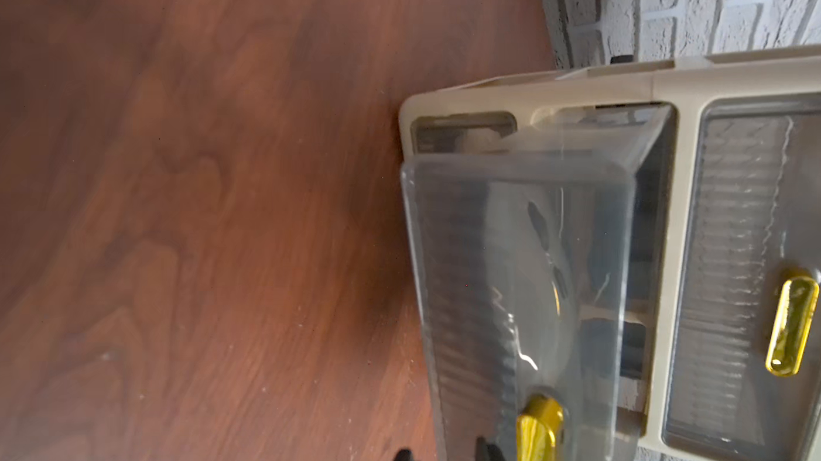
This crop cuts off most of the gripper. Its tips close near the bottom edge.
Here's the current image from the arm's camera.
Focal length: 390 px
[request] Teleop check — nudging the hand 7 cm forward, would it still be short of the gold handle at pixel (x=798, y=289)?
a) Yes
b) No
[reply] a
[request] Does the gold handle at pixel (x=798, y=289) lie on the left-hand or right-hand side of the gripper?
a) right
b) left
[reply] a
